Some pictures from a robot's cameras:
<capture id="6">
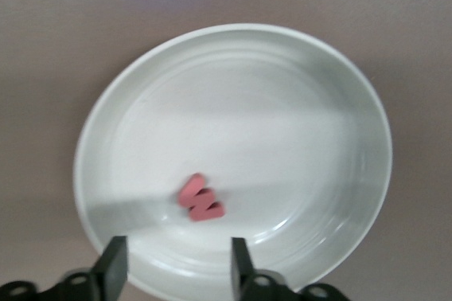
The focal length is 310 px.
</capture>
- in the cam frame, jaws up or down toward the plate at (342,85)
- Should be up.
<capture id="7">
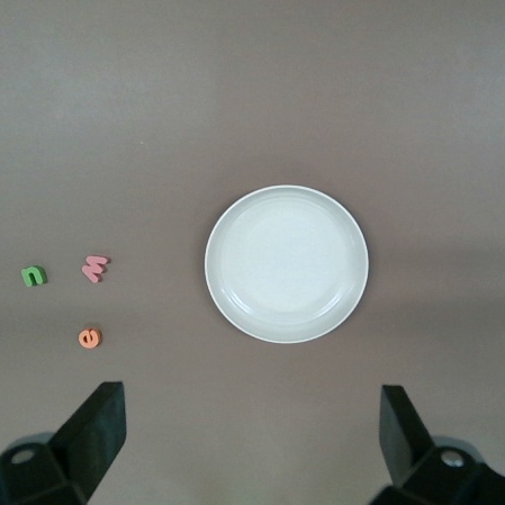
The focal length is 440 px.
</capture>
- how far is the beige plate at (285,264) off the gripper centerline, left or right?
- 1.4 cm right, roughly.
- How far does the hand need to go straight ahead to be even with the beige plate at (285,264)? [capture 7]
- Close to 38.5 cm.
